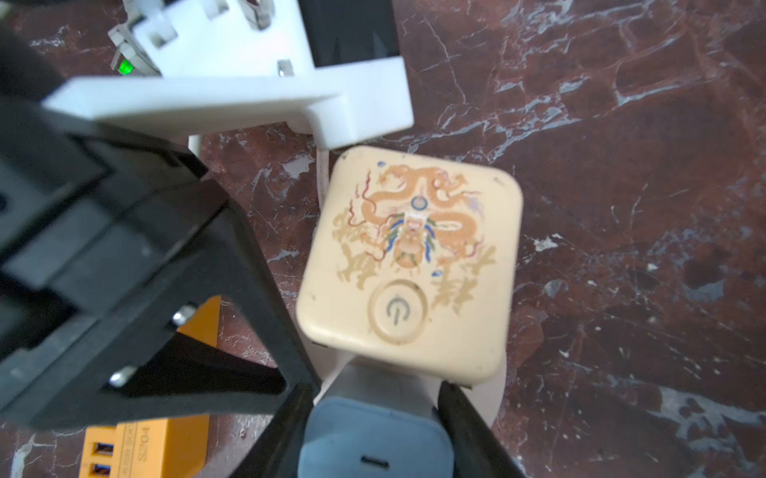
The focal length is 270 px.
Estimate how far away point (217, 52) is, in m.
0.076
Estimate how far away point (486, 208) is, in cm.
7.8
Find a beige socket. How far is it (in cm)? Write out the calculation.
Position in the image: (405, 292)
Edge pixels: (391, 363), (446, 160)
Size in the image = √((446 − 391)² + (363 − 160)²) = 210 px
Actual size ≈ 5.8 cm
Depth = focal length × actual size ÷ size in the image = 270 × 5.8 ÷ 210 = 7.5 cm
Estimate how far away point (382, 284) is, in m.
0.076
